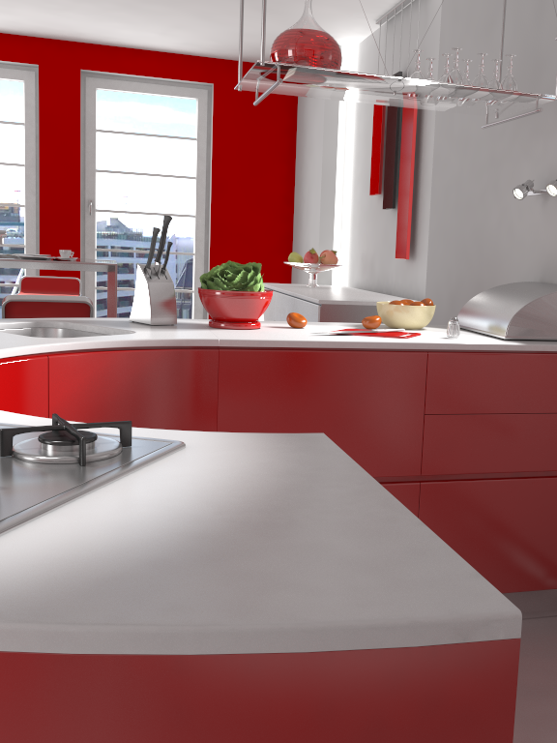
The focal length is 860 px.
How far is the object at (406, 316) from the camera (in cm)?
292.8
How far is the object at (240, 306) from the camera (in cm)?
264.4
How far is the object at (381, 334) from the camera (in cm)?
265.9
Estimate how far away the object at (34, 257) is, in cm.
463.4
